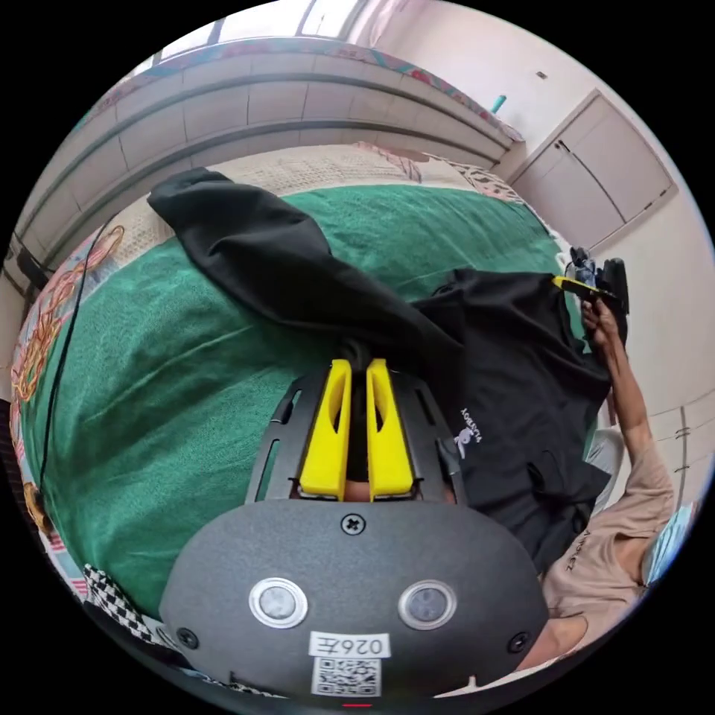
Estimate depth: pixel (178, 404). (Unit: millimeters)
About 158 mm.
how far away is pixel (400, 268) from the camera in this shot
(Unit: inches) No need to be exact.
Approximately 11 in.
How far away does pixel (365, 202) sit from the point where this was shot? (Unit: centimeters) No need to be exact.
About 27 cm from the camera.
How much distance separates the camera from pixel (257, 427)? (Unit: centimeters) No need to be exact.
About 18 cm.
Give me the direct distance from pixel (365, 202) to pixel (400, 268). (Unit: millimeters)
Roughly 130 mm.
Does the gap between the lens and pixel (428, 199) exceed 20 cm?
yes
